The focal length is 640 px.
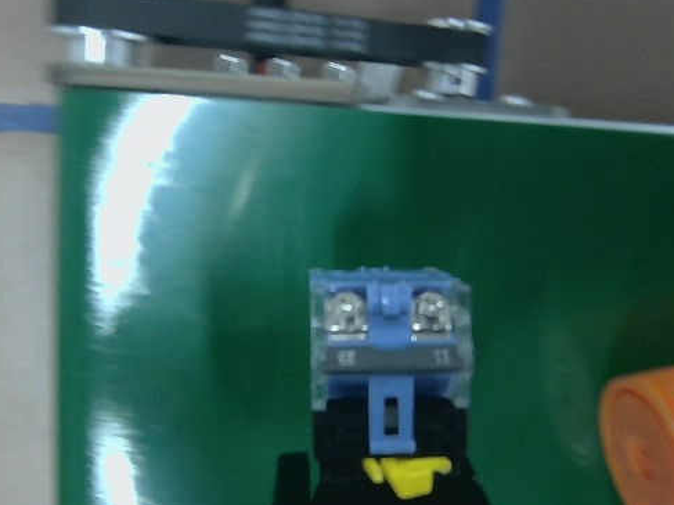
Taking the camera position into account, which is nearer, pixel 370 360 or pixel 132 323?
pixel 370 360

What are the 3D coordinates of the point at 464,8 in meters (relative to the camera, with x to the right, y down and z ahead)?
(0.045, -0.086, 0.230)

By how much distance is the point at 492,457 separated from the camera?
0.189m

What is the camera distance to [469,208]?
0.571 feet

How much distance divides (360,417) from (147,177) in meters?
0.082

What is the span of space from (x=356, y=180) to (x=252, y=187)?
0.027m

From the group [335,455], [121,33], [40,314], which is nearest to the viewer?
[335,455]

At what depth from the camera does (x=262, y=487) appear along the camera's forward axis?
0.184 meters

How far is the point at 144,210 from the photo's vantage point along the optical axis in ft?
0.543

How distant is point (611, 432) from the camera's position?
7.46 inches

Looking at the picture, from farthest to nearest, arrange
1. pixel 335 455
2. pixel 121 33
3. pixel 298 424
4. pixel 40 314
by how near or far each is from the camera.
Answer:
pixel 40 314
pixel 298 424
pixel 121 33
pixel 335 455

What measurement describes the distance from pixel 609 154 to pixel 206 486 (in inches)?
5.70

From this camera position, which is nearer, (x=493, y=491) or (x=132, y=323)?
(x=132, y=323)

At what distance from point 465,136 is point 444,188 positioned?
0.048ft

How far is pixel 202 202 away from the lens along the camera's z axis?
167 millimetres

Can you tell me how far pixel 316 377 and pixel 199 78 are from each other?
80mm

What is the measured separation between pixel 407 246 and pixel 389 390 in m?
0.052

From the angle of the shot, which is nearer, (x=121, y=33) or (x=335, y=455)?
(x=335, y=455)

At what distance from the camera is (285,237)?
171 millimetres

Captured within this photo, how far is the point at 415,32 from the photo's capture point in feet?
0.612

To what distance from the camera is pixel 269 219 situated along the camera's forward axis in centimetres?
16.9

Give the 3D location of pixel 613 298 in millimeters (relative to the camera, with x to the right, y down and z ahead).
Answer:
(78, 13, 183)

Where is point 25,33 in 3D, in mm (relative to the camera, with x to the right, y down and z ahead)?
(-108, -76, 220)
